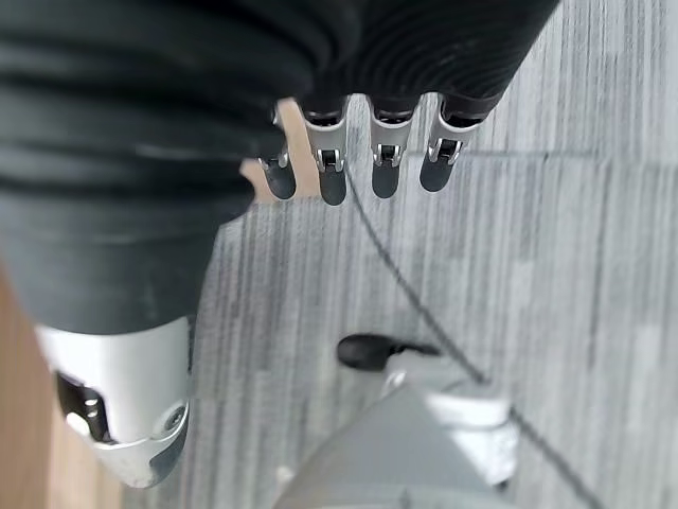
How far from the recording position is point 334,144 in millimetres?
142

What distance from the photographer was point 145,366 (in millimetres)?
64

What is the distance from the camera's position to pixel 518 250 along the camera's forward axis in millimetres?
571

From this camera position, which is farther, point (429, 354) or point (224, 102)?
point (429, 354)

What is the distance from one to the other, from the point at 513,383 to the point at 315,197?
0.478m

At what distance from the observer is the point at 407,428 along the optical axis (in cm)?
24.5

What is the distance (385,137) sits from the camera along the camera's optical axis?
0.149 m

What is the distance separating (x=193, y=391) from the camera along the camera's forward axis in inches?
26.33

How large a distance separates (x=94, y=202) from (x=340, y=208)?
23.56 inches

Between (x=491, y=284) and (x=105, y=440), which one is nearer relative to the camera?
(x=105, y=440)

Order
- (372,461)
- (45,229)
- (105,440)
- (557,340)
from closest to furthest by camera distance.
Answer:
(45,229)
(105,440)
(372,461)
(557,340)

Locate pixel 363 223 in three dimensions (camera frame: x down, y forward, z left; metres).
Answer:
(-0.089, 0.621, -0.075)

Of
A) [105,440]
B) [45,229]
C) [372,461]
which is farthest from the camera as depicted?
[372,461]

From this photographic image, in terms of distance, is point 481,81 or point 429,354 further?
point 429,354

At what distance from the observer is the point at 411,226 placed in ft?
1.985

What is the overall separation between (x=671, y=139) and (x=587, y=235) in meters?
0.210

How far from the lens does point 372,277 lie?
61.3 centimetres

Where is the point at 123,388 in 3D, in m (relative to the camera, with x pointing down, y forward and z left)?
(0.023, 0.064, 0.039)

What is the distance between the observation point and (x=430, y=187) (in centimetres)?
18.3

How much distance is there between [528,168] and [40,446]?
1.055 m

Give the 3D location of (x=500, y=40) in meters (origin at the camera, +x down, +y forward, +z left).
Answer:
(-0.045, 0.065, -0.035)

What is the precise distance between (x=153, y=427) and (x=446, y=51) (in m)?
0.102

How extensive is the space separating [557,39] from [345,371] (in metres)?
0.696
